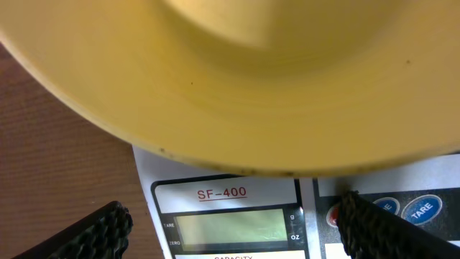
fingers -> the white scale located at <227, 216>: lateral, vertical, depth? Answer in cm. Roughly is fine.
0 cm to the left, 1 cm down and 1 cm forward
